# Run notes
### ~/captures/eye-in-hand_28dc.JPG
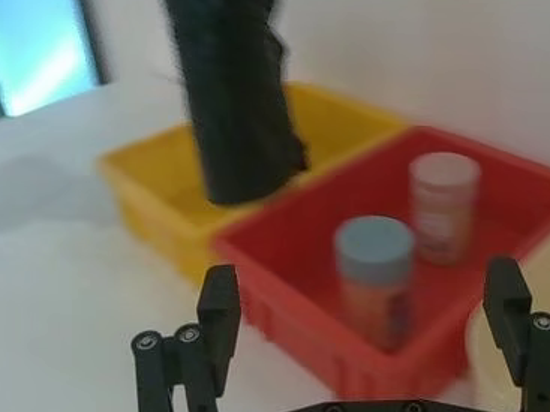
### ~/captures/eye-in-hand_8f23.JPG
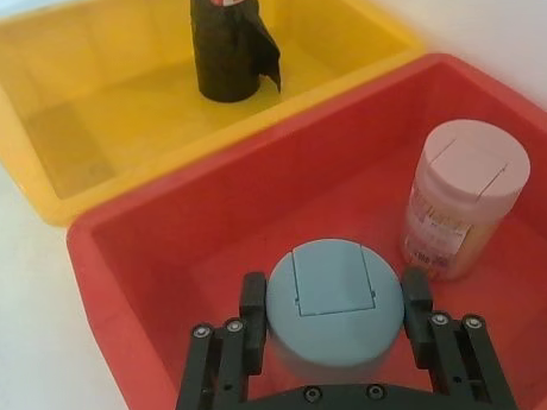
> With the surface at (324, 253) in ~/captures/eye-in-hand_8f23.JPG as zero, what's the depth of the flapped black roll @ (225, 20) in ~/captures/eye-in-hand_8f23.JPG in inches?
4.7 inches
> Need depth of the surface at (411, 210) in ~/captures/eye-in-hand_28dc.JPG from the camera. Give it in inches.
21.0 inches
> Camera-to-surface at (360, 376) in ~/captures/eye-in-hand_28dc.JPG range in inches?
13.4 inches
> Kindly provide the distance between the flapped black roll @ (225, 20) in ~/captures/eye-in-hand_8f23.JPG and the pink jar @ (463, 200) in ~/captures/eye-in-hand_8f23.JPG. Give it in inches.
7.5 inches
